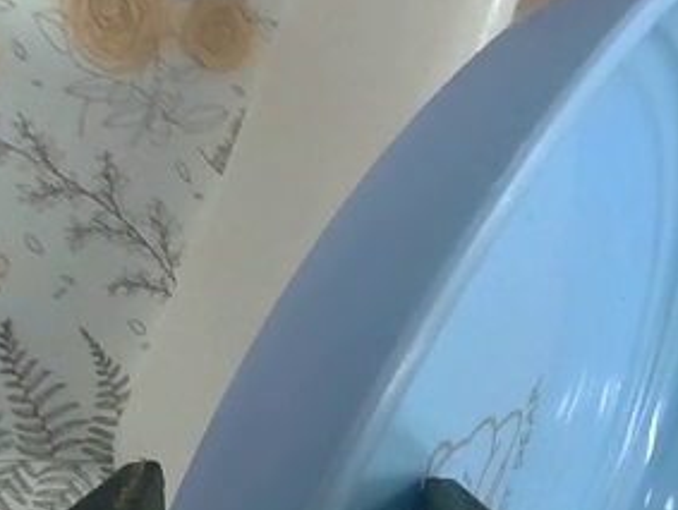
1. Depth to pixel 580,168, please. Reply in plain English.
Around 15.8 cm.
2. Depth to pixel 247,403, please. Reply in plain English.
Around 9.3 cm.
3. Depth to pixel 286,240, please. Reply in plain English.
Around 29.4 cm.
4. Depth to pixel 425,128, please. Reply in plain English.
Around 10.6 cm.
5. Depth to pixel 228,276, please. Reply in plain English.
Around 32.5 cm.
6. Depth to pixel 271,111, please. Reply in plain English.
Around 33.7 cm.
